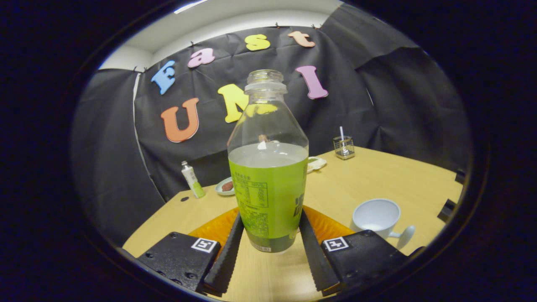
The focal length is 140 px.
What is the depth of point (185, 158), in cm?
72.9
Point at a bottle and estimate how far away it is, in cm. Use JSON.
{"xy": [267, 143], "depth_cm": 8.9}
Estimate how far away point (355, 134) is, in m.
0.790
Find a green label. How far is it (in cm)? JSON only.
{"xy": [269, 187], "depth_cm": 8.7}
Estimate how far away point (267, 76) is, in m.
0.092
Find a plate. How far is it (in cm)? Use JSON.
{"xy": [226, 193], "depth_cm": 50.8}
